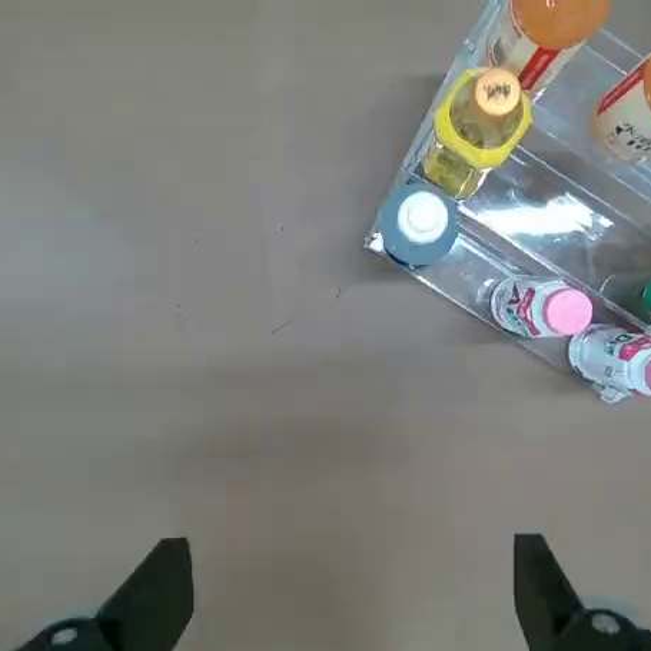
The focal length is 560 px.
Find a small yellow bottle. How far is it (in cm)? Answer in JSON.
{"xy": [482, 118], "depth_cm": 35.0}
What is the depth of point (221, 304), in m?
0.66
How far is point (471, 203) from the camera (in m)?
0.57
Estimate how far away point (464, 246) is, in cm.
64.3
